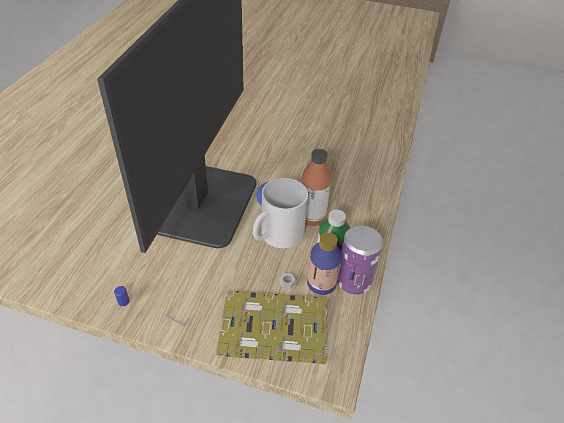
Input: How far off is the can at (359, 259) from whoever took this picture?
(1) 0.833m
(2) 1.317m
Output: 1
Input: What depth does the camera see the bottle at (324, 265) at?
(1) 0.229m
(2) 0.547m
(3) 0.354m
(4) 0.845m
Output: 4
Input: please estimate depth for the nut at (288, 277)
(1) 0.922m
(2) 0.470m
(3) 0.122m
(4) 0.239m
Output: 1
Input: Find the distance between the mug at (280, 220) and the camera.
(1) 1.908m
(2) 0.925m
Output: 2
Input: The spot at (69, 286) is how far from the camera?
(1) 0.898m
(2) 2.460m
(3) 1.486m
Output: 1
